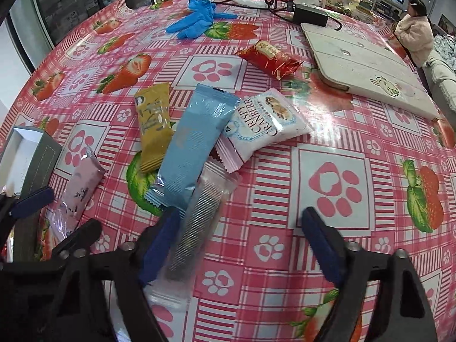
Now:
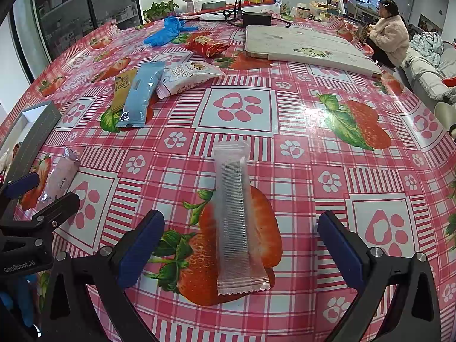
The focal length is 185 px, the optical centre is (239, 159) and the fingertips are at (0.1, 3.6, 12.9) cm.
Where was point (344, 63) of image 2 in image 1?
[414, 106]
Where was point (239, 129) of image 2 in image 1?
[342, 230]
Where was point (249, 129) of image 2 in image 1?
[352, 229]
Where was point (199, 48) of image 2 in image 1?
[262, 61]
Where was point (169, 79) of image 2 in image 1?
[238, 131]
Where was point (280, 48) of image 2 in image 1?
[357, 76]
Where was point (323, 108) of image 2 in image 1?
[406, 185]
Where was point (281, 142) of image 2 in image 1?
[376, 241]
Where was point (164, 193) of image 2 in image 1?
[266, 316]
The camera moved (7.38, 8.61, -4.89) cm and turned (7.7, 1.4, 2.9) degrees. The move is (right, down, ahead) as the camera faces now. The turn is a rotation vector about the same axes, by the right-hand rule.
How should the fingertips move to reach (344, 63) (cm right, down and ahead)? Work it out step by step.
Match in image 1: (414, 106)
Lens distortion: large, but it has little effect on this depth
With the camera's turn undone = (414, 106) rotated by (-7.7, -1.4, -2.9) degrees = (398, 125)
Disparity in y = 125 - 63 = 62 px
Pixels from centre = 125 - 159 = -34 px
Depth = (focal length * move down - pixels from centre * move ahead) / disparity = (185 * 8.61 - (-34) * (-4.89)) / 62 = (1592.85 - 166.26) / 62 = 1426.59 / 62 = 23.0 cm
Right of the camera: about 16.7 cm
Down from the camera: about -15.3 cm
From the fingertips = (right, down, depth) - fingertips = (16.7, -15.3, 23.0) - (0.1, 3.6, 12.9) = (16.6, -18.9, 10.1) cm
Between the fingers? no
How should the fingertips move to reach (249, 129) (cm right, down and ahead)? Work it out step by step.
Match in image 1: (352, 229)
Lens distortion: too large to triangulate
Depth: about 15.4 cm
Right of the camera = (x - centre x) * depth / focal length = (249 - 239) * 15.4 / 185 = 0.8 cm
Down from the camera = (y - centre y) * depth / focal length = (129 - 159) * 15.4 / 185 = -2.5 cm
From the fingertips = (right, down, depth) - fingertips = (0.8, -2.5, 15.4) - (0.1, 3.6, 12.9) = (0.7, -6.1, 2.5) cm
Between the fingers? no
